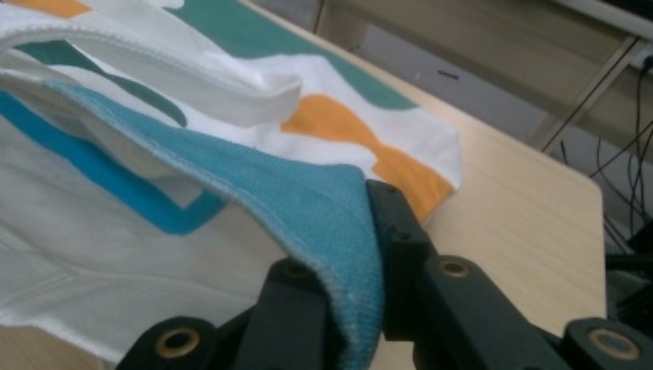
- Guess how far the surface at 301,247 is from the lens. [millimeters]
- Roughly 78 millimeters
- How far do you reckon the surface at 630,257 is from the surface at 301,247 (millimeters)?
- Roughly 1421 millimeters
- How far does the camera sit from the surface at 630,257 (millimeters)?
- Roughly 1132 millimeters
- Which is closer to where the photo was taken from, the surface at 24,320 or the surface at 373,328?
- The surface at 373,328
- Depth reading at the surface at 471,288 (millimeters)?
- Roughly 66 millimeters
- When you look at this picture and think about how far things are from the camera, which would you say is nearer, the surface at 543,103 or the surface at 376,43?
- The surface at 543,103
